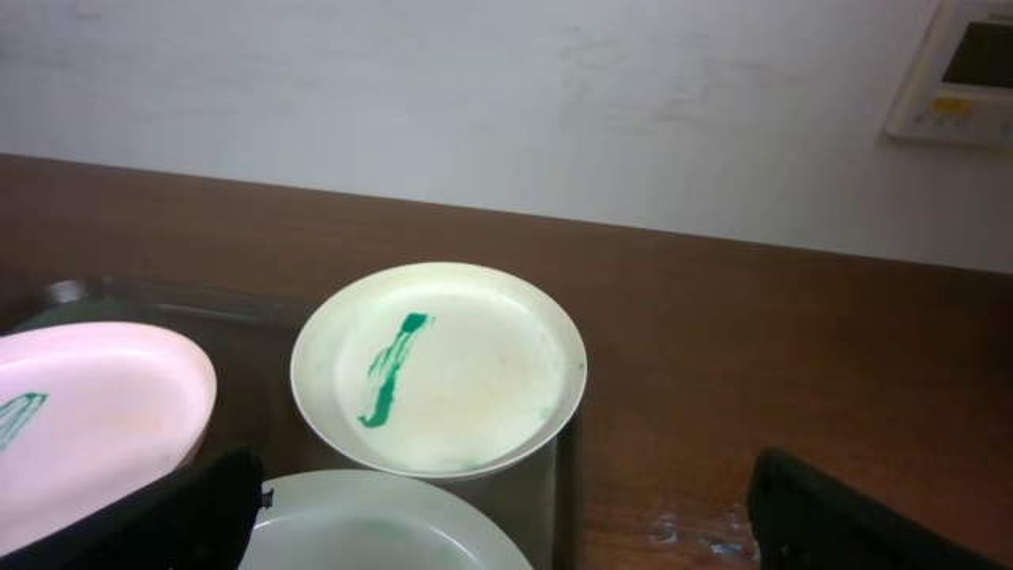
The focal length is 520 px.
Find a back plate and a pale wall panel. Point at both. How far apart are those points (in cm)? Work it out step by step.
Back plate: at (439, 368), depth ≈ 35.0 cm
Pale wall panel: at (963, 72), depth ≈ 49.1 cm
Gap across the image ≈ 55.3 cm
Depth gap = 49.1 - 35.0 = 14.1 cm
Straight-line distance = √(gap across the image² + depth gap²) = √(55.3² + 14.1²) = 57.1 cm
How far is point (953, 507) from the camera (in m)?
0.301
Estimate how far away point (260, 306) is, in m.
0.412
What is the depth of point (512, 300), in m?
0.398
